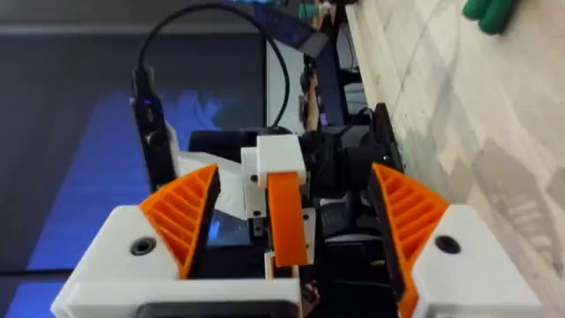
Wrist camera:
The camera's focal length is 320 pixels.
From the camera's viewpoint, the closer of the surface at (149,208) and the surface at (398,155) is the surface at (149,208).
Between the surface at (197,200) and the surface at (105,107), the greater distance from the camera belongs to the surface at (105,107).
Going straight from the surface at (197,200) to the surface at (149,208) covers 1.9 centimeters.
